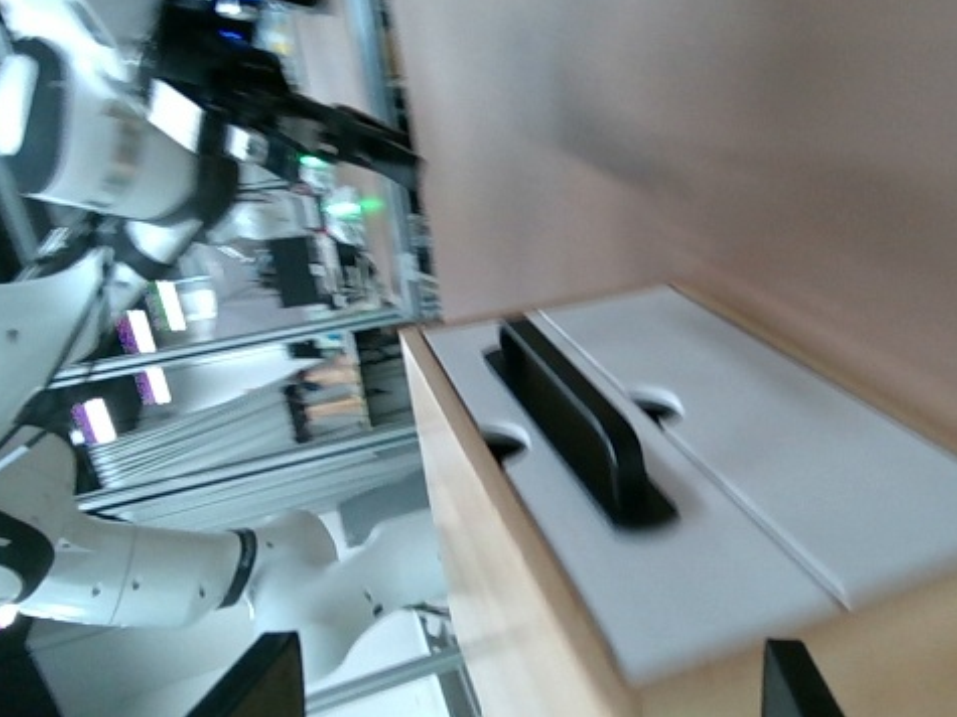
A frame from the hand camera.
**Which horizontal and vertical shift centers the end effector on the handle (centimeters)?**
0.3 centimetres right, then 1.7 centimetres up

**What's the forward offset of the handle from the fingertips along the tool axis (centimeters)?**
20.5 centimetres

